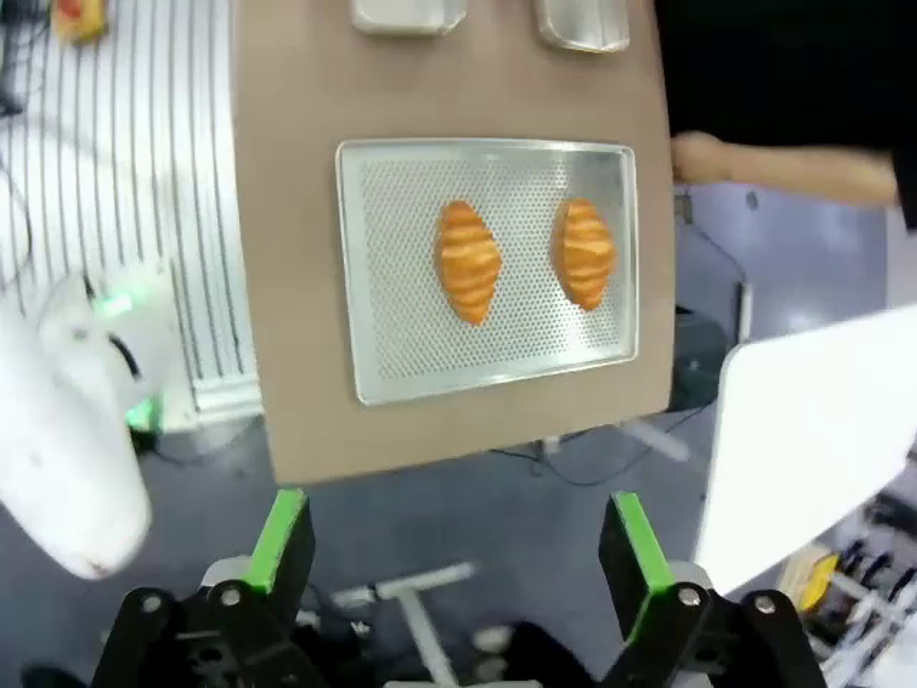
Input: Can I get the width of the croissant seen at (469, 261)?
A: 13.6cm B: 3.9cm C: 7.3cm
Output: C
Input: What is the true length of the croissant seen at (469, 261), not its size in pixels?
A: 13.9cm B: 7.2cm
Output: A
Input: How far from the croissant seen at (469, 261) is the perforated metal tray seen at (411, 347)?
A: 12.6cm B: 4.5cm C: 6.3cm D: 8.9cm
Output: A
